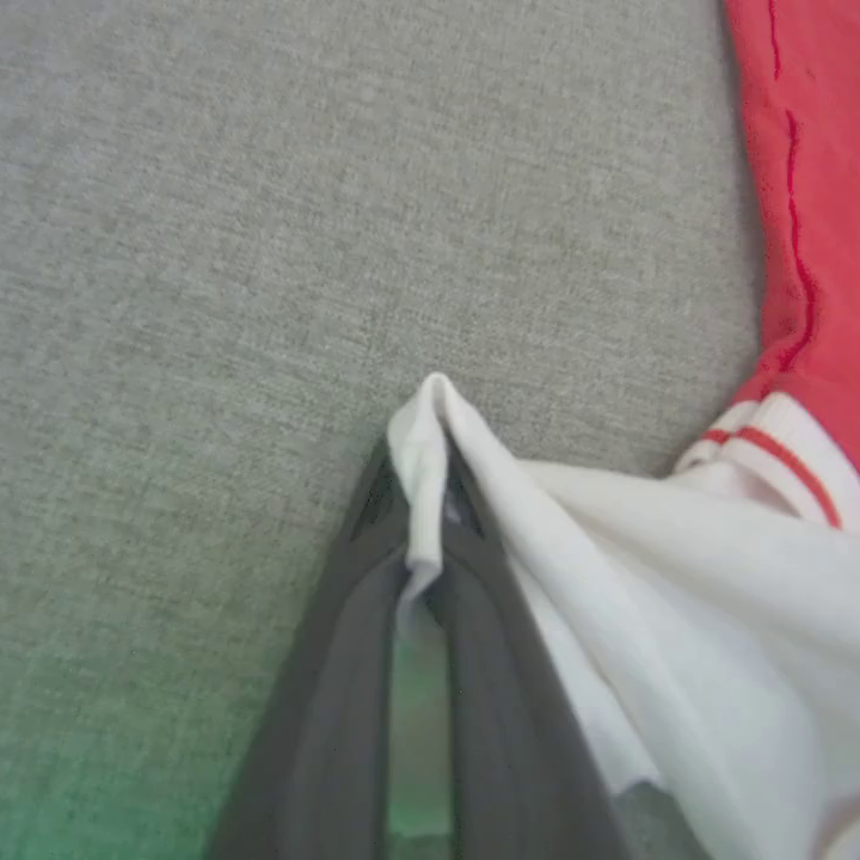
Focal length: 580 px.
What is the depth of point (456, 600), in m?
0.07
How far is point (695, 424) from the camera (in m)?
0.10
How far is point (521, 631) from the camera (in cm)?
6.6
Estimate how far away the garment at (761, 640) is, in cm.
8.7
